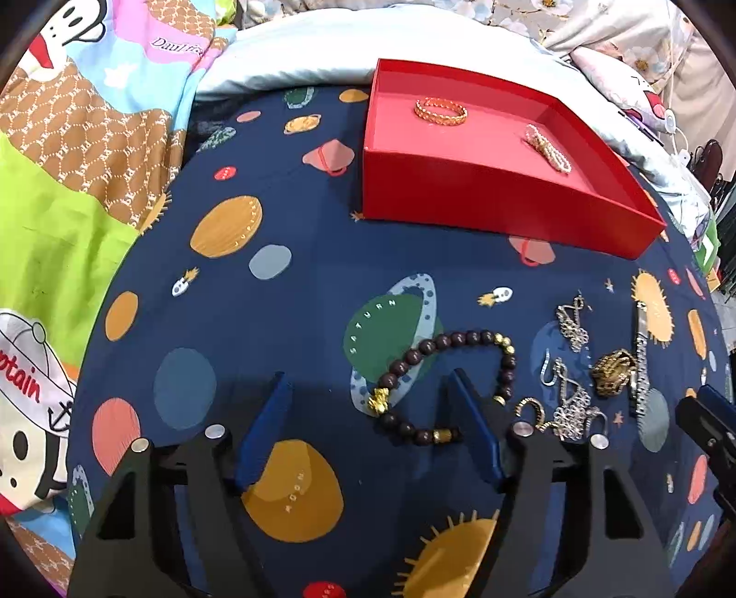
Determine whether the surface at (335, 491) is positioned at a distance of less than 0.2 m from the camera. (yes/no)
yes
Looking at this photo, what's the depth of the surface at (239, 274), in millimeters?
Depth: 147 mm.
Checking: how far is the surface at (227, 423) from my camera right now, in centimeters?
It's about 7.4 cm away.
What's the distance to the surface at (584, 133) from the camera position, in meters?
Roughly 0.205 m from the viewpoint.
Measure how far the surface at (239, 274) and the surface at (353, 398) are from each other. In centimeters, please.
About 9.2 cm.
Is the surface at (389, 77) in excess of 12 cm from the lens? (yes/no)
yes
